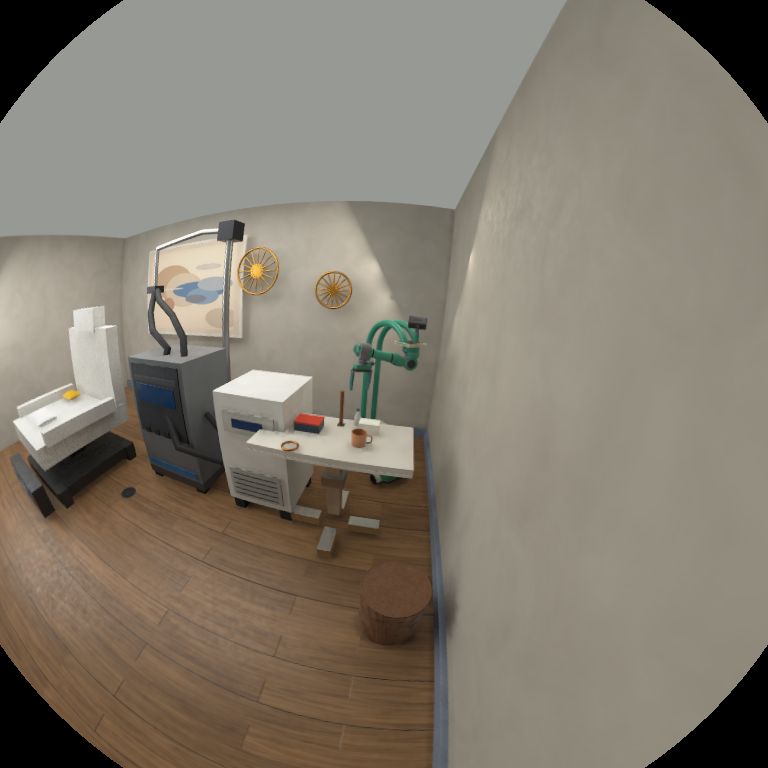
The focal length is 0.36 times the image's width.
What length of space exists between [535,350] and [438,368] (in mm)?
2522

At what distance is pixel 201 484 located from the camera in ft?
6.724

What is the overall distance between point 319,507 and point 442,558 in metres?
1.155

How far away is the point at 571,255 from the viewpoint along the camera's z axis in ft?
1.988

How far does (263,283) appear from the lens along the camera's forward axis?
3341 millimetres

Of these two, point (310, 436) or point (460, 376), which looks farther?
point (460, 376)

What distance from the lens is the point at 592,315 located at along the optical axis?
527 mm

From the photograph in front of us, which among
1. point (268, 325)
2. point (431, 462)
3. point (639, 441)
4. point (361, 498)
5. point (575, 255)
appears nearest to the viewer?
point (639, 441)

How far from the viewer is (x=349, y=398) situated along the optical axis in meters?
3.703

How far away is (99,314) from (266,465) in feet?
8.424

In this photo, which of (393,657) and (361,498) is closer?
(393,657)

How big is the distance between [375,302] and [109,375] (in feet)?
10.580

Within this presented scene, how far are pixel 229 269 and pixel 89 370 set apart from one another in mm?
2219

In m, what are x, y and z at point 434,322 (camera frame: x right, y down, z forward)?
(0.615, -0.749, 3.316)

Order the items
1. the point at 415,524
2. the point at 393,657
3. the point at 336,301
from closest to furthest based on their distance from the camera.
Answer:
the point at 393,657 < the point at 415,524 < the point at 336,301

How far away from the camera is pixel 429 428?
11.587ft

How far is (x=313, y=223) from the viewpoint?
10.055 feet

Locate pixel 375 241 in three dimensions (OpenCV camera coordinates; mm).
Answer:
(-103, -1723, 3085)

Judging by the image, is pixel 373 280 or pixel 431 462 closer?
pixel 431 462

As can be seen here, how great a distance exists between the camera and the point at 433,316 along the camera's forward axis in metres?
3.296

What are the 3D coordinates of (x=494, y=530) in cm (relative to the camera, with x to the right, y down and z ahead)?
(43.6, 57.8, 94.2)

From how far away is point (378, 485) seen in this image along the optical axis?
2.662m

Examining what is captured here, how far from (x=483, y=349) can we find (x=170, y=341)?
4.736m
